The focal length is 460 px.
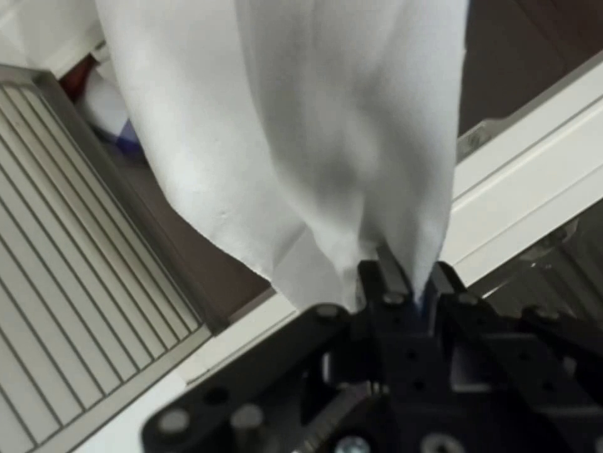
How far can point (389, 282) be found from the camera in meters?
0.141

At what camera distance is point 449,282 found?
142mm

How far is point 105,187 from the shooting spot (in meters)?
0.336

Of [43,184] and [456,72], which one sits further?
[43,184]

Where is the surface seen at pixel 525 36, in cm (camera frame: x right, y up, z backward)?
(25.6, 21.7, -51.9)

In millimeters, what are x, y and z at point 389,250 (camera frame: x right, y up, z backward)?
(29, -8, -153)

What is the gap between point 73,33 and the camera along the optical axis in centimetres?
30.4

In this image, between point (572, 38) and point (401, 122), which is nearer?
point (401, 122)

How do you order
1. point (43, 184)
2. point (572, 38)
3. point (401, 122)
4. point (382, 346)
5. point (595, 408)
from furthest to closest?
point (572, 38)
point (43, 184)
point (401, 122)
point (382, 346)
point (595, 408)

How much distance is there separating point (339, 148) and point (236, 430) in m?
0.093

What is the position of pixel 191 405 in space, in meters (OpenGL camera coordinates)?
(-0.021, -0.035, -0.090)

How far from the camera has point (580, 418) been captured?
76mm

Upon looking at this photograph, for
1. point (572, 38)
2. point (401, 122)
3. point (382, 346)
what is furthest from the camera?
point (572, 38)

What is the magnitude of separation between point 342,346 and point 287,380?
22mm

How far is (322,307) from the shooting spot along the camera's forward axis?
0.398 feet

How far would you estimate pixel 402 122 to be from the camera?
0.420ft

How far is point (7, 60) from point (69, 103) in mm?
45

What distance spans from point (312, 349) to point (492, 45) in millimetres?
527

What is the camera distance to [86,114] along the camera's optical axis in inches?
13.83

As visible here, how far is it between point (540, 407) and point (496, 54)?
1.744 feet

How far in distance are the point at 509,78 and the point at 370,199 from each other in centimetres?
45.7

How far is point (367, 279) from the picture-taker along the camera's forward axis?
14.0cm
